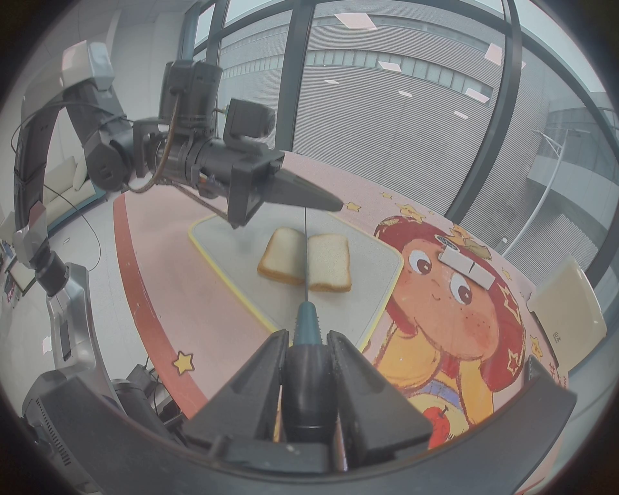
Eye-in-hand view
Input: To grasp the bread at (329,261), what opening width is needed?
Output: 4.7 centimetres or so.
